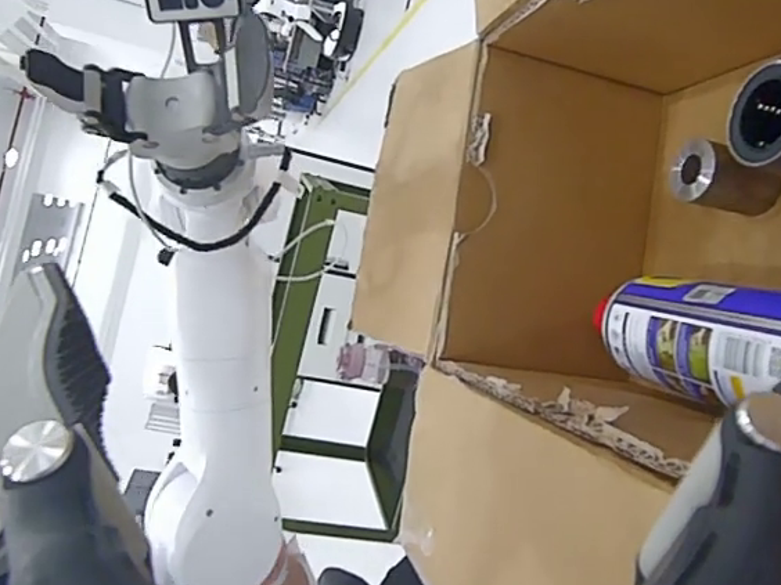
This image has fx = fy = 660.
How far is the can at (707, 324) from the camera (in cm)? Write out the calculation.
Real size ≈ 6.2 cm
Endpoints: (697, 399), (713, 282)
Apparent size = sqrt((713 - 697)^2 + (399 - 282)^2) = 118 px
Distance from the camera = focal length * real size / apparent size = 660 * 6.2 / 118 = 34.7 cm
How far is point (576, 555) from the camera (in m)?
0.239
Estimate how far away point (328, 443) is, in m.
1.558
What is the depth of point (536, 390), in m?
0.353
